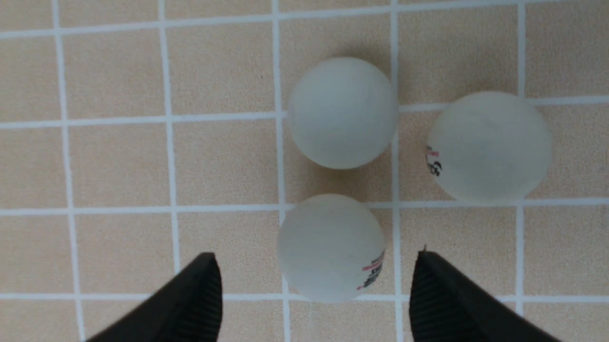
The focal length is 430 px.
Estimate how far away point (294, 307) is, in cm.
18.4
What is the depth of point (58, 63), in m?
0.19
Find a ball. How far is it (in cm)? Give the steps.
Pixel: (343, 112)
Edges: (287, 113), (398, 113)
Apparent size = 398 - 287 = 111 px
Actual size ≈ 3.8 cm
Distance = focal length · actual size / apparent size = 430 · 3.8 / 111 = 14.7 cm
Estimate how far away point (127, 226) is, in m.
0.19
